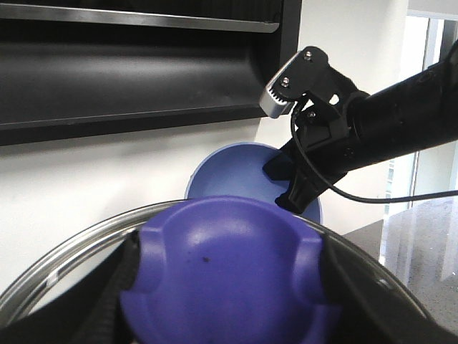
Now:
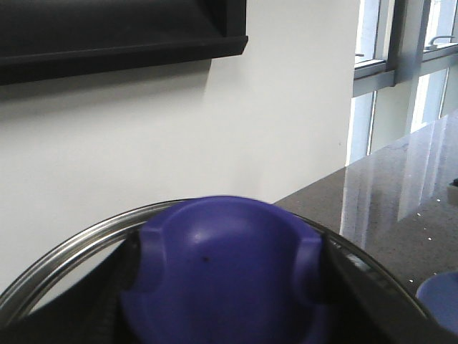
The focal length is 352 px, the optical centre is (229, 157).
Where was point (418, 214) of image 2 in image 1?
[454, 272]
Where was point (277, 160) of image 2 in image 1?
hidden
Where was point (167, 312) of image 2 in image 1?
on the gripper
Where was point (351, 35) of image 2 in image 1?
hidden
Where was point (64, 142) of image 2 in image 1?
[139, 179]
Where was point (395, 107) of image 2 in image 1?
[438, 165]
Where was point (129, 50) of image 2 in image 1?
[199, 110]
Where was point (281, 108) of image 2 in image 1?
hidden
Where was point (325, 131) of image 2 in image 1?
[363, 184]
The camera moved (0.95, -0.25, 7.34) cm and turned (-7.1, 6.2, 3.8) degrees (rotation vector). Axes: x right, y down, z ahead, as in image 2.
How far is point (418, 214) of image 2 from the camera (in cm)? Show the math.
Match in image 1: (454, 272)
Lens distortion: small
Corrected for the turn = (454, 272) rotated by (7.1, -6.2, -3.8) degrees = (403, 208)
Disparity in x = 403 − 418 = -15 px
Pixels from centre = 403 − 229 = 174 px
Depth = (focal length × move right − pixels from centre × move ahead) ÷ disparity = (352 × 0.95 − 174 × 7.34) ÷ (-15) = (334.4 − 1277.16) ÷ (-15) = -942.76 ÷ (-15) = 62.9 cm
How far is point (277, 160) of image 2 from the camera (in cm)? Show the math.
Match in image 1: hidden, so can't triangulate
Depth by eye ≈ 65.8 cm
